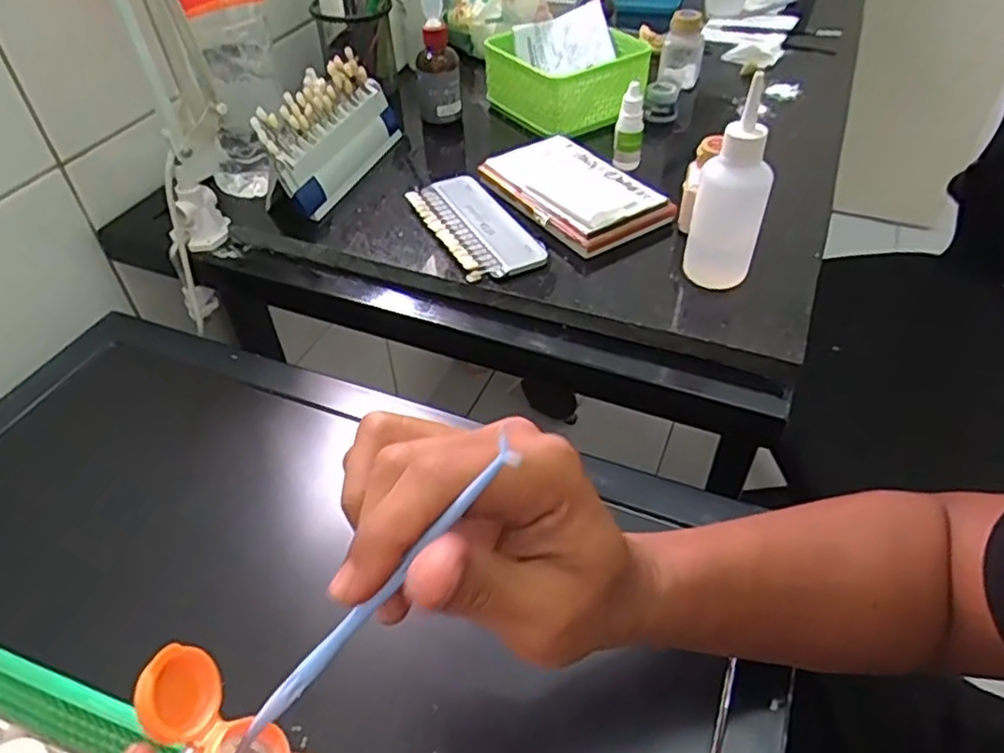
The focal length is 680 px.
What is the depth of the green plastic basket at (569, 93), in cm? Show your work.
Edge pixels: (485, 83), (649, 78)
Actual size ≈ 16.8 cm
Size in the image = √((649 − 485)² + (83 − 78)²) = 164 px
Depth = focal length × actual size / size in the image = 680 × 16.8 / 164 = 69.7 cm
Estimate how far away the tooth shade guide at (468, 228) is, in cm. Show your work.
Edge pixels: (405, 194), (547, 262)
Actual size ≈ 12.9 cm
Size in the image = √((547 − 405)² + (262 − 194)²) = 157 px
Depth = focal length × actual size / size in the image = 680 × 12.9 / 157 = 55.9 cm
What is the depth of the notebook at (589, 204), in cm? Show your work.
Edge pixels: (478, 166), (677, 211)
Actual size ≈ 17.2 cm
Size in the image = √((677 − 478)² + (211 − 166)²) = 204 px
Depth = focal length × actual size / size in the image = 680 × 17.2 / 204 = 57.3 cm
